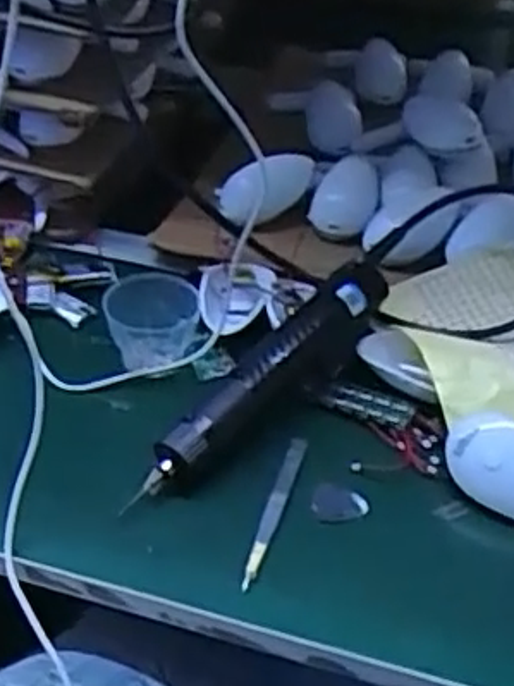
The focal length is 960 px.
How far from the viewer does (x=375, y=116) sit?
3.117ft

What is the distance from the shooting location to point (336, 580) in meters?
0.519

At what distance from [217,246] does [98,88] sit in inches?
5.66

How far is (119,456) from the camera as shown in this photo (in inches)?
22.62

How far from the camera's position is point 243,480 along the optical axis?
1.870 feet

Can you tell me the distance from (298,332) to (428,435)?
0.345ft

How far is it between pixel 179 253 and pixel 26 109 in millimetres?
155

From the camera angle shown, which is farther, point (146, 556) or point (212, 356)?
point (212, 356)

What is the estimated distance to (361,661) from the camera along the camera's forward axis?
483 mm

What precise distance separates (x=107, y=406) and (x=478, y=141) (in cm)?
37.1

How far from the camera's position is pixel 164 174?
74.3 centimetres

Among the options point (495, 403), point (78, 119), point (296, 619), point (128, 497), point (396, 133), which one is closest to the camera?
point (296, 619)

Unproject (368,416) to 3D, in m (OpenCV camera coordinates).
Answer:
(0.071, 0.048, 0.618)

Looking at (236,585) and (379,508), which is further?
(379,508)

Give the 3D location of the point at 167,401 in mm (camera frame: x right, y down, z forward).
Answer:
(-58, 38, 621)

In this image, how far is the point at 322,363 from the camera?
61.5 centimetres

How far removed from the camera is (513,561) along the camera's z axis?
21.32 inches

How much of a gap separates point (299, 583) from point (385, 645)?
0.059 meters

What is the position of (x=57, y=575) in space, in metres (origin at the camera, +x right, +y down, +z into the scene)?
(-0.110, 0.128, 0.514)

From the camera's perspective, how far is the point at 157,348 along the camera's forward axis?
651mm

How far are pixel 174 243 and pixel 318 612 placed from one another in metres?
0.348

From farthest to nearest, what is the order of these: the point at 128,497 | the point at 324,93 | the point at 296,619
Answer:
the point at 324,93 > the point at 128,497 > the point at 296,619

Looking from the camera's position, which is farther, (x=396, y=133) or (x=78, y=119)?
(x=396, y=133)
